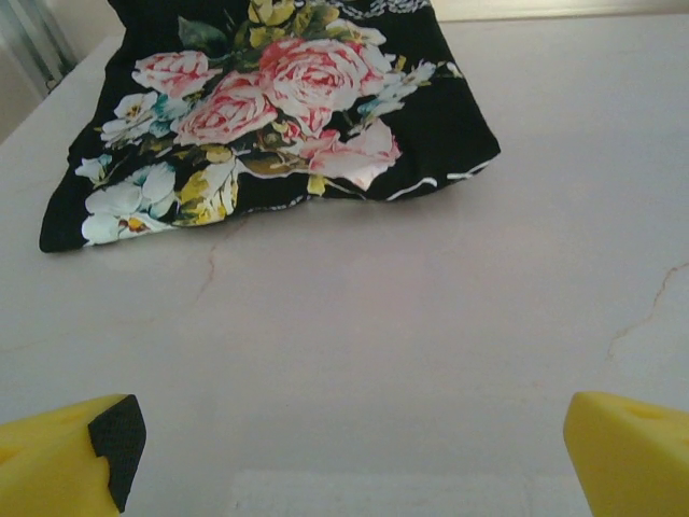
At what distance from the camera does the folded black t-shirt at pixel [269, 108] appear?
Close to 23.9 cm.

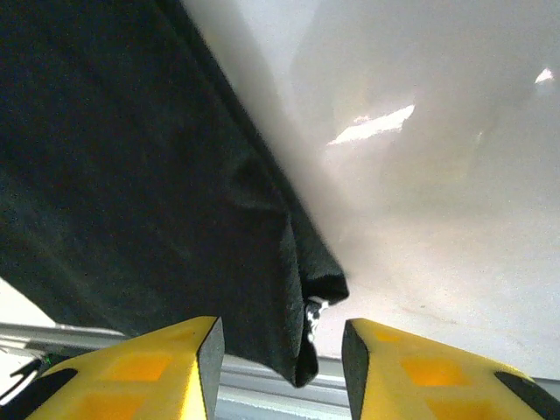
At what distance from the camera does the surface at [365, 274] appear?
Close to 12.6 cm.

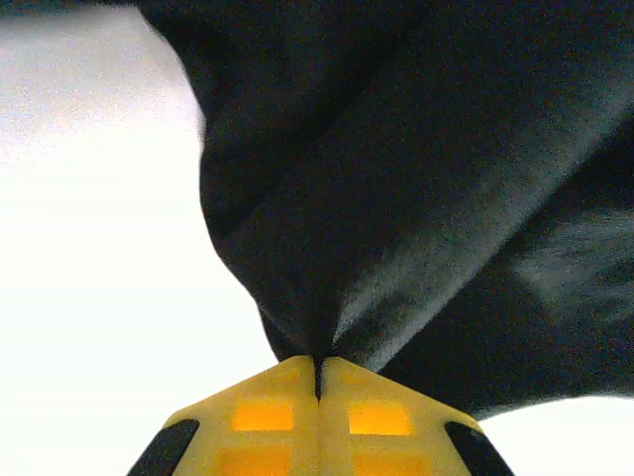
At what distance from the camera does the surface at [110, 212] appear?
Close to 14.5 cm.

